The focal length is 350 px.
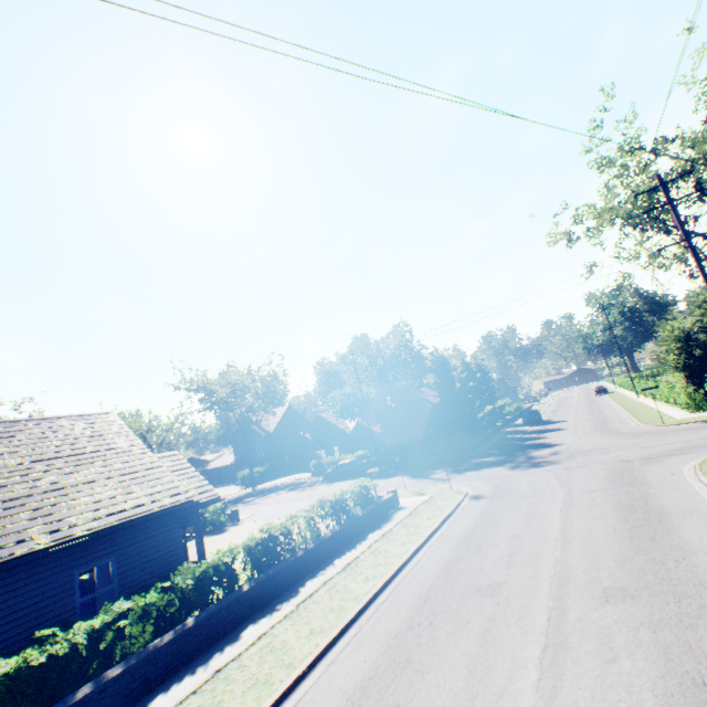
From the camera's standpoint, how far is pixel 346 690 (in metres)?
6.51

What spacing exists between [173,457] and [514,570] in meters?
13.3

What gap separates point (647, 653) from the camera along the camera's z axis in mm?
5727

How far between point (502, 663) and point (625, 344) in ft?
310

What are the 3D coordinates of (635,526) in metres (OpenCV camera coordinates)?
(8.13, 4.98, 10.19)

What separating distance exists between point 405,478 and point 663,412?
2098 cm

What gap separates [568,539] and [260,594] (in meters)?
9.33

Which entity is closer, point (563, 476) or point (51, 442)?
point (51, 442)

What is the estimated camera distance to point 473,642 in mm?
6973

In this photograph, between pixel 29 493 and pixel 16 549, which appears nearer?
pixel 16 549

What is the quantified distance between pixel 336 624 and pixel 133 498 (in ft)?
25.7

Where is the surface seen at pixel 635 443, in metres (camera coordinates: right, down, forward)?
(16.06, 5.12, 20.11)

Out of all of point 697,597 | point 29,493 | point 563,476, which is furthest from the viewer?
point 563,476

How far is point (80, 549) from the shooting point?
393 inches

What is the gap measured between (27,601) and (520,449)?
28000mm

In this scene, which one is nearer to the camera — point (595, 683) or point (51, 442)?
point (595, 683)

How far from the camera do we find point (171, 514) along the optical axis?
1225 centimetres

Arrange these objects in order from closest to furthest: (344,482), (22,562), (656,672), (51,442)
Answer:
(656,672) → (22,562) → (51,442) → (344,482)

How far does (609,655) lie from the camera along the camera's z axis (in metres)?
5.87

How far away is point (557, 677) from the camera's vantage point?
5680 millimetres

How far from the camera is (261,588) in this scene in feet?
35.5

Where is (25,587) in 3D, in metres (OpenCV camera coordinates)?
(-8.25, 5.89, 8.91)

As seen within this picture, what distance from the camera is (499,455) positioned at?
2658cm
